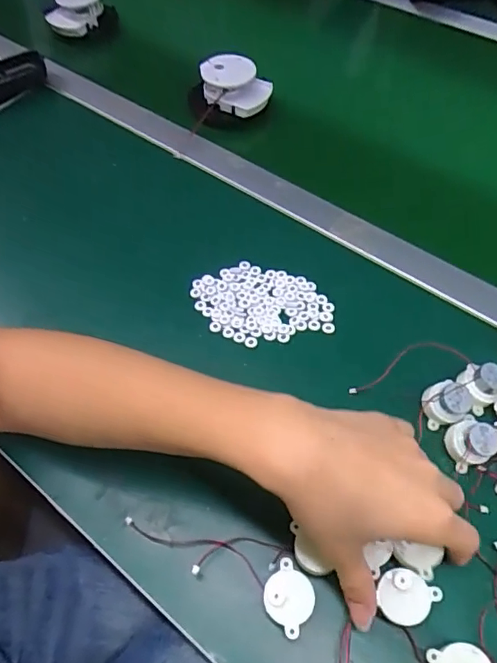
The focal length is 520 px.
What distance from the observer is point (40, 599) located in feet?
1.52

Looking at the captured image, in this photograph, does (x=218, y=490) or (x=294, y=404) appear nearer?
(x=294, y=404)

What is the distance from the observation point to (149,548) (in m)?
0.36

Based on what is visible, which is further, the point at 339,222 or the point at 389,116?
the point at 389,116

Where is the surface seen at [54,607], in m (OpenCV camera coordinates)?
(-0.176, 0.250, 0.461)

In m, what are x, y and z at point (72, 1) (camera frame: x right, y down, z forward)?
(-0.245, -0.459, 0.724)

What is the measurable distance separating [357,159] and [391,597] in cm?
45.0

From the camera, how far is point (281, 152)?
1.979ft

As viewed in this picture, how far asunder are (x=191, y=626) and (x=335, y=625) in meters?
0.10

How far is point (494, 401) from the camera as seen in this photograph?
0.40 m

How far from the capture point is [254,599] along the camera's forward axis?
348 mm

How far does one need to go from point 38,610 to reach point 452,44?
927mm

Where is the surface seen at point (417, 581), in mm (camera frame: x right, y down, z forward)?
(106, 157, 325)

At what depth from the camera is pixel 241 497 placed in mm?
381

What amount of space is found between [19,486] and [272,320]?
25.31 inches

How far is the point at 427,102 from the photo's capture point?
1.04 metres

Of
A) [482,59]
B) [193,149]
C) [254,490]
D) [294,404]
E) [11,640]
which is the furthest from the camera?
[482,59]

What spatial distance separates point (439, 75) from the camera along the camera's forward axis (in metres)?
0.93

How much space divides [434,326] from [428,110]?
76.0 cm

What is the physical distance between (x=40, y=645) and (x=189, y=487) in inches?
8.55

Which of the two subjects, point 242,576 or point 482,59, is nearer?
point 242,576

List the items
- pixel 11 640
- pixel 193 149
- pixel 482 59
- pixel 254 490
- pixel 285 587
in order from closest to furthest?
1. pixel 285 587
2. pixel 254 490
3. pixel 11 640
4. pixel 193 149
5. pixel 482 59

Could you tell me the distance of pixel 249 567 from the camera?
14.09 inches
